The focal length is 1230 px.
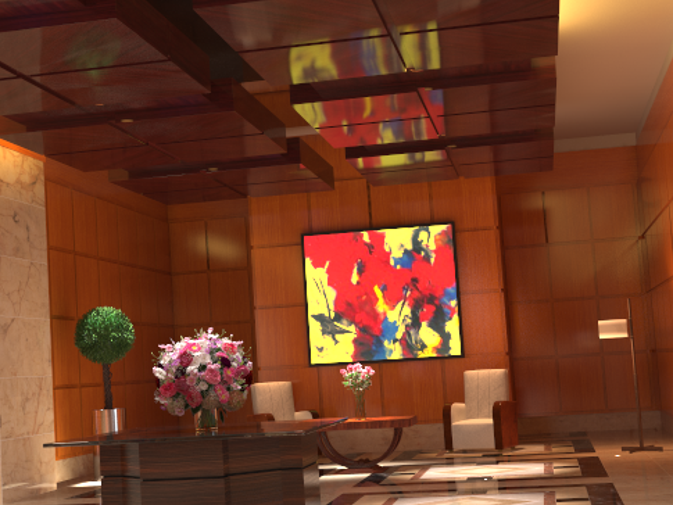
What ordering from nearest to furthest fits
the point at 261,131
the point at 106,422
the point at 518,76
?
the point at 518,76 → the point at 261,131 → the point at 106,422

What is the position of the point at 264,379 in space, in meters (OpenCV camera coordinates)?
(-0.94, 1.66, 16.03)

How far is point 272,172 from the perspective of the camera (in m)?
13.6

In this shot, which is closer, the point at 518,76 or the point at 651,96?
the point at 518,76

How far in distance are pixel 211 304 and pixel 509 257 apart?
14.7 ft

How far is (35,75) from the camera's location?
341 inches

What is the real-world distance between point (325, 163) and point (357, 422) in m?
3.46

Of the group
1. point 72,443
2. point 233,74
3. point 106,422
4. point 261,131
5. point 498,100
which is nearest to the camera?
point 72,443

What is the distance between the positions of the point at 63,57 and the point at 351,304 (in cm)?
815

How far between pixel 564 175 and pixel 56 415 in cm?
813

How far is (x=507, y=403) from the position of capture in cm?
1465

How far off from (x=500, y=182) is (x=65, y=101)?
956 cm

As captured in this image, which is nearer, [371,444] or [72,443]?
[72,443]

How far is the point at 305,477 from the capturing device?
25.1ft

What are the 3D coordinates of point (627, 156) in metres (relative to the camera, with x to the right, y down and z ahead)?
(4.14, -1.37, 17.69)

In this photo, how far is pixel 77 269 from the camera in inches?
582

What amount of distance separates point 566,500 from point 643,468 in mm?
2456

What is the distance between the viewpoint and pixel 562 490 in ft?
32.9

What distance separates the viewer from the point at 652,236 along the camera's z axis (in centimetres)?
1576

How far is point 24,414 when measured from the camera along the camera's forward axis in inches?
480

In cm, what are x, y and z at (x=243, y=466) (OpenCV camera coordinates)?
(-56, 130, 744)

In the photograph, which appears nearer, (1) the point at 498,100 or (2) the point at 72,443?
(2) the point at 72,443

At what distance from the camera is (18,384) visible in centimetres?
1211
